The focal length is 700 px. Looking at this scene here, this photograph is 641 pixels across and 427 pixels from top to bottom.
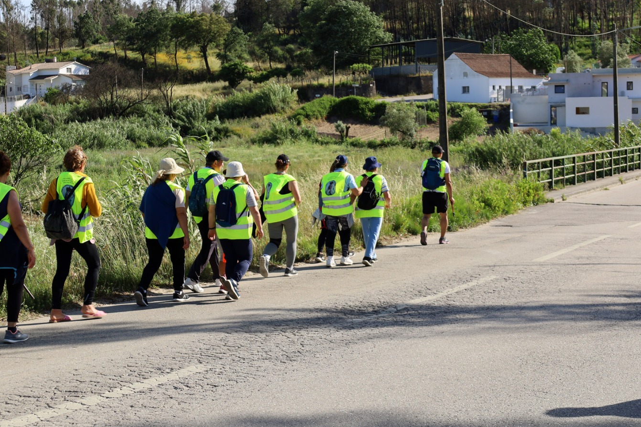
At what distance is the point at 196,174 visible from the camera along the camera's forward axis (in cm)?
890

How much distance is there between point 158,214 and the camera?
8.13m

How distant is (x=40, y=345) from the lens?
21.4 feet

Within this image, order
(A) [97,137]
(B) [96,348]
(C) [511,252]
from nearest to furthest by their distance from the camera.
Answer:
(B) [96,348]
(C) [511,252]
(A) [97,137]

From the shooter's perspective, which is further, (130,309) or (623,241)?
(623,241)

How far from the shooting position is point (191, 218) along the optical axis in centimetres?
1133

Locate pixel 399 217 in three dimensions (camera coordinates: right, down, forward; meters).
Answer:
(1.62, 0.07, 14.41)

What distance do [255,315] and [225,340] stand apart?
3.28ft

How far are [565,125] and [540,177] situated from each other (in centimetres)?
5028

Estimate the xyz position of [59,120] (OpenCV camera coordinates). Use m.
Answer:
(-24.28, -8.67, 64.31)

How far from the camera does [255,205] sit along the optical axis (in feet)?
27.6

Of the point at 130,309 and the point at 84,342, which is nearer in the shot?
the point at 84,342

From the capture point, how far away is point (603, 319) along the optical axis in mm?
7312

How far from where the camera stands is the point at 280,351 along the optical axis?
6236mm

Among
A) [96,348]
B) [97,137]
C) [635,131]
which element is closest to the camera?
[96,348]

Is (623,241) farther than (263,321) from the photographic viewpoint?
Yes

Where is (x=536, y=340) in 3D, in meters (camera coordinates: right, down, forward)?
(1.99, 1.18, 6.51)

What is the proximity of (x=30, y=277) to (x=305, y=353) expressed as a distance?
4.28 meters

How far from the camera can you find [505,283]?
933 cm

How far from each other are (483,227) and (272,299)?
8376 mm

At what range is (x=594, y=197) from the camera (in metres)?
21.7

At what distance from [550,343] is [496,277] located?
3.41 metres

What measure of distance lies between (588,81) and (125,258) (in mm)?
70046
